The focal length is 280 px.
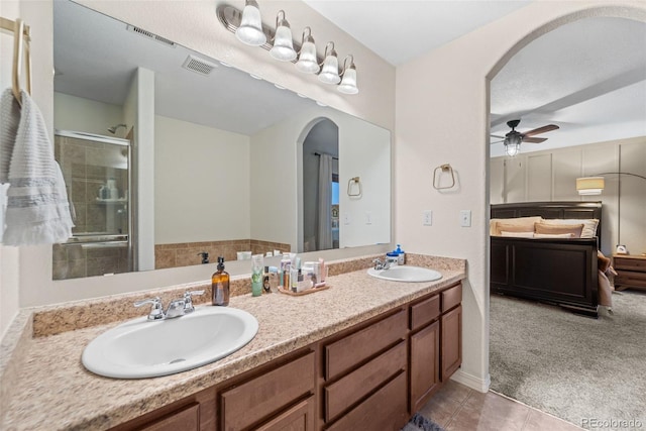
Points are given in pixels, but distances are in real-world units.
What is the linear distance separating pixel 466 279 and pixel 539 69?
2.11 meters

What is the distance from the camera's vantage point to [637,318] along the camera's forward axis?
10.7 feet

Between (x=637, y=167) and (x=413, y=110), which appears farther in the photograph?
(x=637, y=167)

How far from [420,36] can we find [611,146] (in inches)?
207

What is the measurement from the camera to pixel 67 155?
39.6 inches

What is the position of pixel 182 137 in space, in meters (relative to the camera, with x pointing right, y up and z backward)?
(-0.64, 0.36, -1.29)

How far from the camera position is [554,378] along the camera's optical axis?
2049mm

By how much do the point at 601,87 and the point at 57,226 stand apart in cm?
424

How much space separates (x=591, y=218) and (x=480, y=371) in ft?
15.7

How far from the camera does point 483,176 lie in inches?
74.6

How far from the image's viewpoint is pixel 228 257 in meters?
1.42

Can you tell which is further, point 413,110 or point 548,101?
point 548,101

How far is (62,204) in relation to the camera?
589 millimetres

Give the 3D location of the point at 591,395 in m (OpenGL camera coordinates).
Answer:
(1.78, -1.19, -1.86)

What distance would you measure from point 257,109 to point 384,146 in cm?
117

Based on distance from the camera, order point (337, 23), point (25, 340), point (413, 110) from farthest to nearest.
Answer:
point (413, 110)
point (337, 23)
point (25, 340)

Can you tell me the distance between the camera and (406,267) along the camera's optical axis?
2088mm

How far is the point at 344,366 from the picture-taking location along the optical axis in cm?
112

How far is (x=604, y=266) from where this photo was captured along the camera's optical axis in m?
3.42

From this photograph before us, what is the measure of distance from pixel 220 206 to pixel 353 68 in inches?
49.5

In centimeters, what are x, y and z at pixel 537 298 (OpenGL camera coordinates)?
(283, -109, -371)

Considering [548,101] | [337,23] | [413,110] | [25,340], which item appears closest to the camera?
[25,340]
